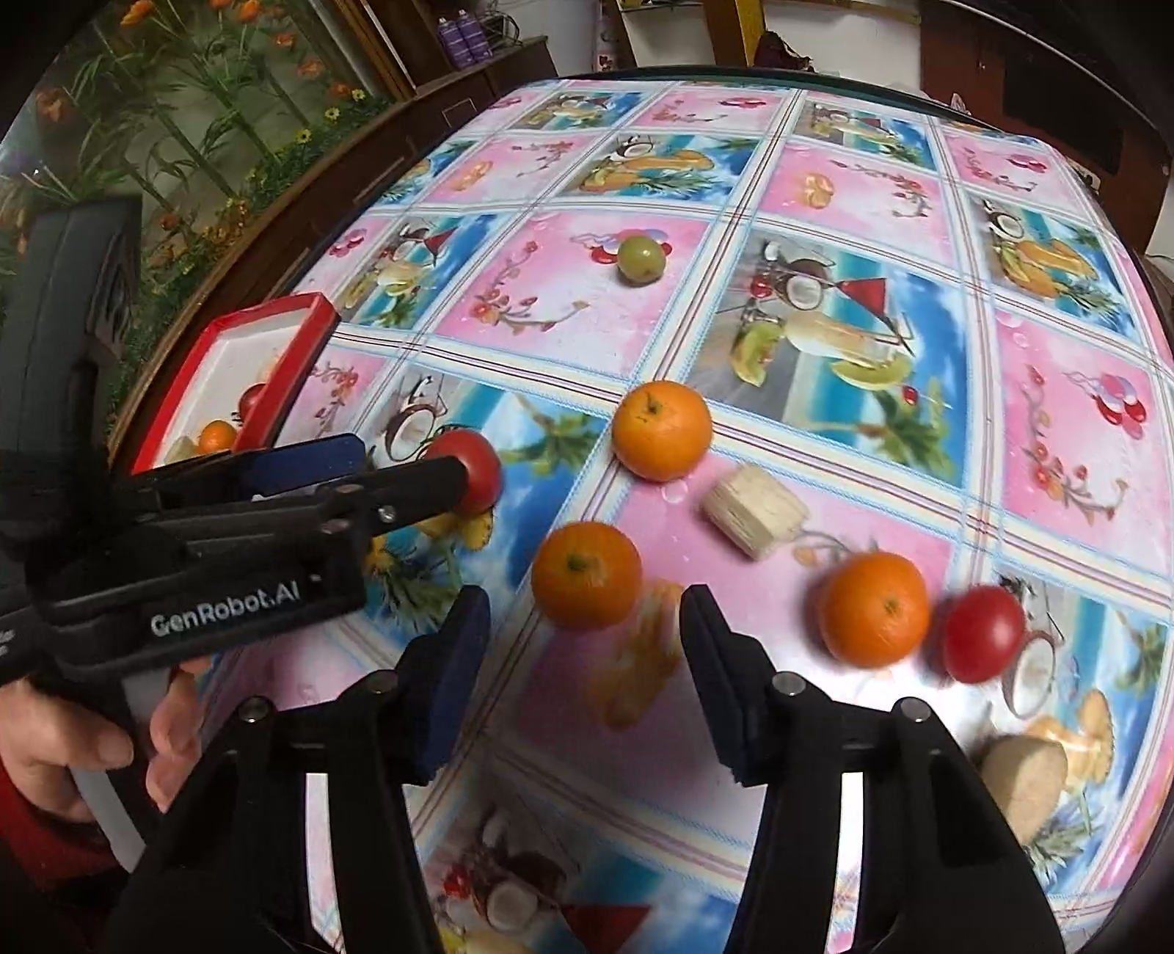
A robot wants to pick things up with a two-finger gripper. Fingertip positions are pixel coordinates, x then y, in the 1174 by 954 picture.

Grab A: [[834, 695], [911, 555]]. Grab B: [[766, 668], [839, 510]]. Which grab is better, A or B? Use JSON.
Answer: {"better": "A", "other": "slips"}

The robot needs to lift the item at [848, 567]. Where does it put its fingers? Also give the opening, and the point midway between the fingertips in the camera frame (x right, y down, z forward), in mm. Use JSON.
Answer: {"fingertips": [[833, 535], [892, 696]], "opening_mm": 59, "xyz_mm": [91, 42, 120]}

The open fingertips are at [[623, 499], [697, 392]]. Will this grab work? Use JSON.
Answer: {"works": true}

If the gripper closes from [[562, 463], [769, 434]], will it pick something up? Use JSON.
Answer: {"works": true}

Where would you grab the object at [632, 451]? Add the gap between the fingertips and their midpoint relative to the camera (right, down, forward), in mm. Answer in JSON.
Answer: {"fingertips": [[589, 462], [739, 426]], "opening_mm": 58, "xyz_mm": [31, -15, 166]}

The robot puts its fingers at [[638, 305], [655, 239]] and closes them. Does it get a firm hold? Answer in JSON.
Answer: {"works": true}

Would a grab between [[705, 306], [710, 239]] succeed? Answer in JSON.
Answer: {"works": false, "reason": "misses"}

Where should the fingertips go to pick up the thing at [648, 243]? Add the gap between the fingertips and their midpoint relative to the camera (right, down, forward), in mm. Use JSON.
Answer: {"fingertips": [[603, 261], [693, 274]], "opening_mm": 52, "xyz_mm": [34, -114, 215]}

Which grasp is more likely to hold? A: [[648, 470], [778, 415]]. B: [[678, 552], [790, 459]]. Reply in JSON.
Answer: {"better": "B", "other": "misses"}

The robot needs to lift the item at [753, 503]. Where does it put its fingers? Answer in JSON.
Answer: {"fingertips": [[707, 564], [791, 477]]}

